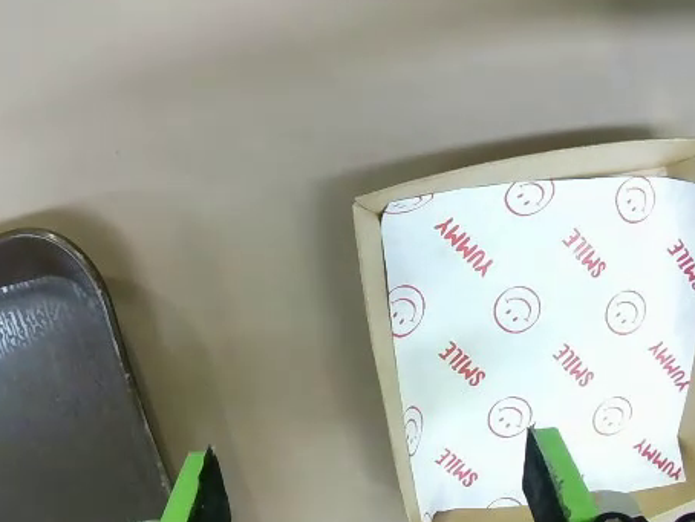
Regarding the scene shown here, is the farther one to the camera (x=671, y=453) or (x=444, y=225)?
(x=671, y=453)

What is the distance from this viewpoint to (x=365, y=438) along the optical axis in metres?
0.202

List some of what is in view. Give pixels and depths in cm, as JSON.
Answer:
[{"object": "empty box", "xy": [547, 320], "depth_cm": 19.1}]

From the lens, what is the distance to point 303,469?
0.670ft

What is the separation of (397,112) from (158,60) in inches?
3.33

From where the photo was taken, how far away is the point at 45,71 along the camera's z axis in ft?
0.580

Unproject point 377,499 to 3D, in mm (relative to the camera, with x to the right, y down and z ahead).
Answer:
(12, 95, 207)

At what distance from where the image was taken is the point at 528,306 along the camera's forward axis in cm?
19.0

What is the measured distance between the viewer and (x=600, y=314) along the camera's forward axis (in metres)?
0.191

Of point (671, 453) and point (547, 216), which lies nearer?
point (547, 216)

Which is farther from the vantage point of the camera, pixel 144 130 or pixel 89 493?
pixel 89 493

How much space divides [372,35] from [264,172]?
0.059 meters

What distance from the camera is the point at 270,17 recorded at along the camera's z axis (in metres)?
0.174

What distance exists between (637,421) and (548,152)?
12.0cm

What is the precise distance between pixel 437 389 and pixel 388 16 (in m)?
0.132

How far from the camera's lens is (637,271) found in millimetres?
187

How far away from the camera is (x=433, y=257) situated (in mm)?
184

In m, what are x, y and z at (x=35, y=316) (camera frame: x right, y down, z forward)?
(-0.120, 0.020, 0.190)
